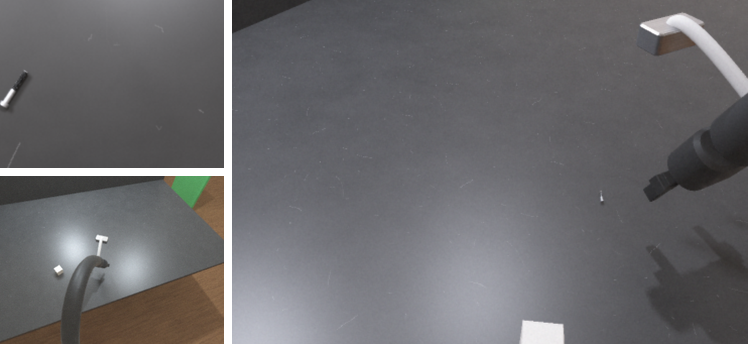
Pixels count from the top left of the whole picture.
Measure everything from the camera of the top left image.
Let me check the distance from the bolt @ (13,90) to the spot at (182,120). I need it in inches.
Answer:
About 3.4 in.
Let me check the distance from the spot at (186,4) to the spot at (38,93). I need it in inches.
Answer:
About 3.4 in.
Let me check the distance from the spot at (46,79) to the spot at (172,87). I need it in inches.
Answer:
About 2.5 in.
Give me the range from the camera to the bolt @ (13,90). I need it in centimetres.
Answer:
About 19.0 cm from the camera.
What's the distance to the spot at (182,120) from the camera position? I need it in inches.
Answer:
Around 7.9 in.
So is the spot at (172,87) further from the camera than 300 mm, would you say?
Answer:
No
